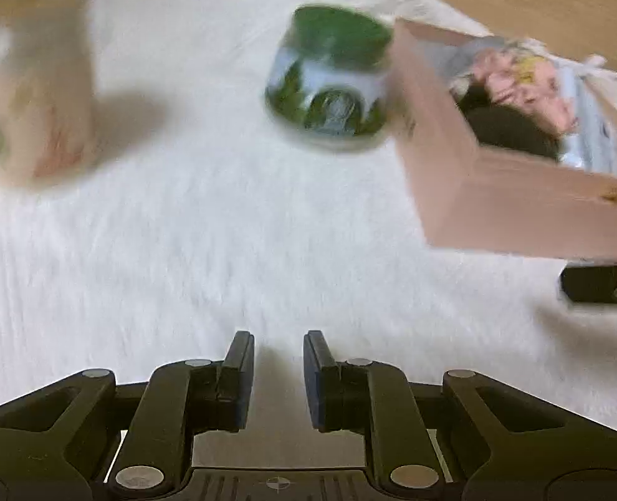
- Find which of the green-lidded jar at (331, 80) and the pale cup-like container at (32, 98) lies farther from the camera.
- Probably the green-lidded jar.
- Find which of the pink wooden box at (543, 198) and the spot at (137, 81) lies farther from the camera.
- Probably the spot at (137, 81).
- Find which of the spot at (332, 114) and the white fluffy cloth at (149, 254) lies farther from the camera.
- Probably the spot at (332, 114).
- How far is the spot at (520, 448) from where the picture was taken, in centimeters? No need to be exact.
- Depth: 7 cm.
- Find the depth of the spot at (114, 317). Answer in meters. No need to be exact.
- 0.19 m from the camera.
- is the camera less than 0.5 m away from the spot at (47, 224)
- Yes
